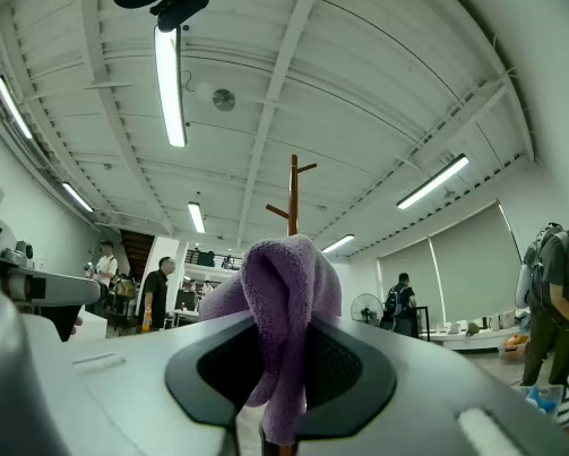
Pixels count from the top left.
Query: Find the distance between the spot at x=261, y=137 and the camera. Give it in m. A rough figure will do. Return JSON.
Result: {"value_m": 1.6}
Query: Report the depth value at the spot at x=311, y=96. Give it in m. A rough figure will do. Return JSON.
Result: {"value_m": 1.3}
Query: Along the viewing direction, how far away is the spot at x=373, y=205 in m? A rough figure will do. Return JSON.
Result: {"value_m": 2.6}
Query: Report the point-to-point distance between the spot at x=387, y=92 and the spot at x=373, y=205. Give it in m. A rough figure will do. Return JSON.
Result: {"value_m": 1.7}
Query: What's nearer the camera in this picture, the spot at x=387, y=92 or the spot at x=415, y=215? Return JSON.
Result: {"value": "spot at x=387, y=92"}
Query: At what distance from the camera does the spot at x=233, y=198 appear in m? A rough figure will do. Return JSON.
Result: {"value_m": 2.9}
